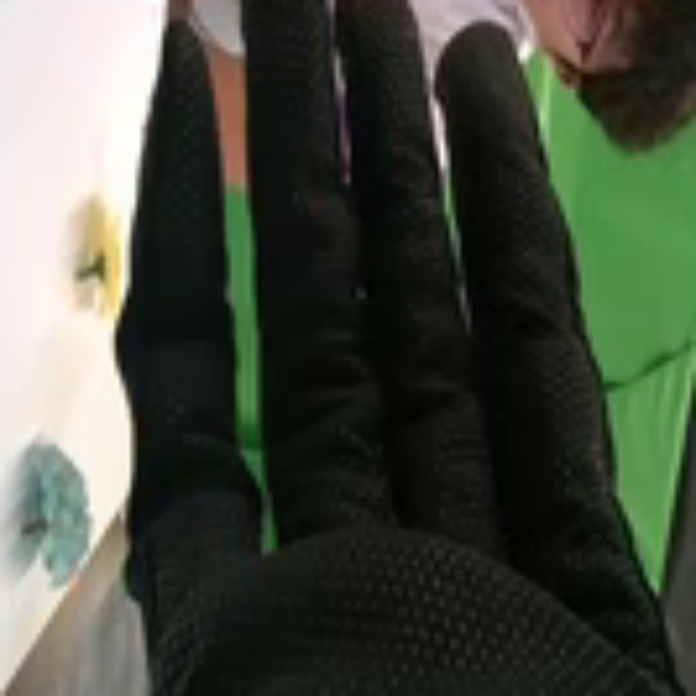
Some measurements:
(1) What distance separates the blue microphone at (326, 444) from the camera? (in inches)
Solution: not in frame
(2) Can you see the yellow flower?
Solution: yes
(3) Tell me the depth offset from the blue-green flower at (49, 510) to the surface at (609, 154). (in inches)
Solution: ~38.5 inches
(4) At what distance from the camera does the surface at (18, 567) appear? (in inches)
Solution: ~13.4 inches
